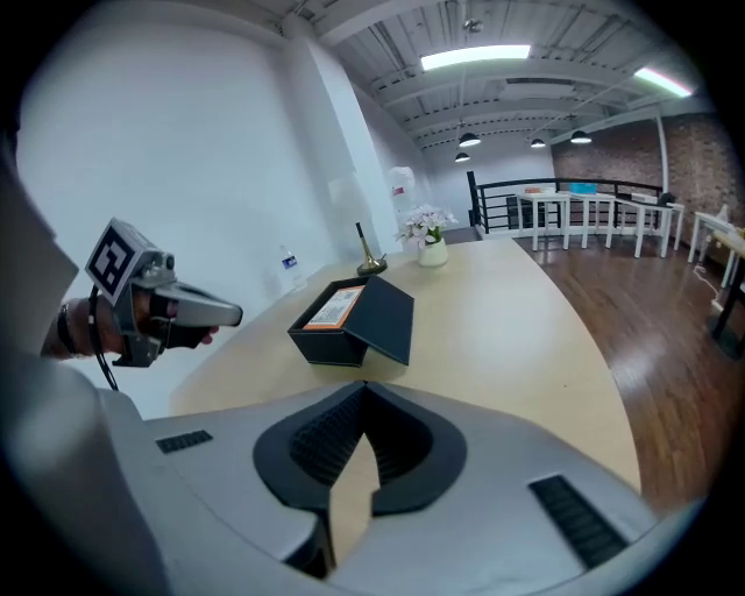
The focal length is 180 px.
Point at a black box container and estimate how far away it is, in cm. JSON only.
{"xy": [378, 321], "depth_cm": 31.0}
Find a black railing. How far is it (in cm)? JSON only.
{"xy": [513, 222], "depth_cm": 292.5}
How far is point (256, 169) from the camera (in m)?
0.669
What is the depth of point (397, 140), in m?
3.557
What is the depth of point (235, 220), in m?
0.611
